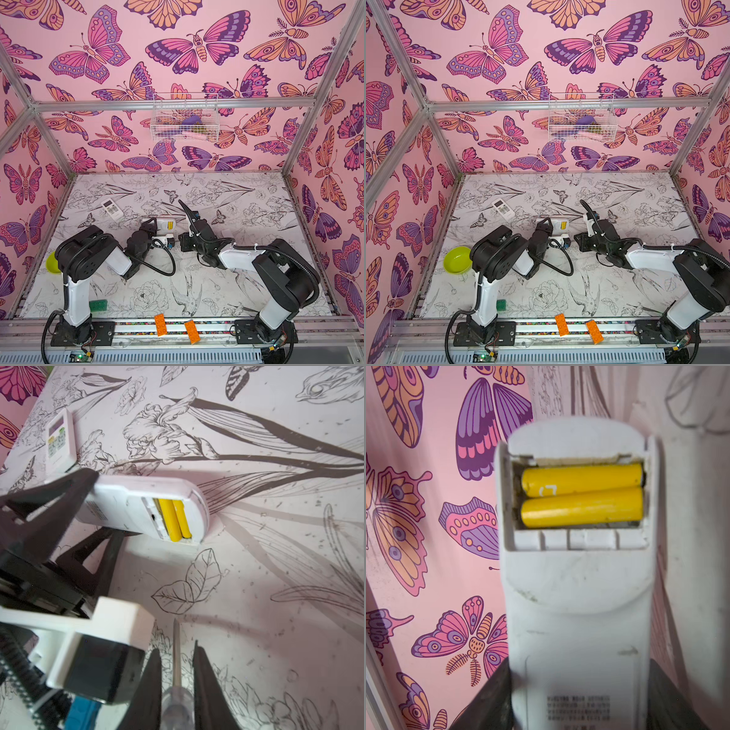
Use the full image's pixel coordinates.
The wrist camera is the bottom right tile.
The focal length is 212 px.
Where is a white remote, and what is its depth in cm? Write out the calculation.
Position in the image: (578, 610)
Opposite edges: (501, 580), (654, 580)
Span in pixels = 654 - 501 = 153 px
Physical span ~ 5.4 cm
Depth = focal length * physical span / span in pixels = 212 * 5.4 / 153 = 7.5 cm
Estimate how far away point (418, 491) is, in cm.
39.3
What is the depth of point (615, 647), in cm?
7.8
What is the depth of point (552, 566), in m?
0.074
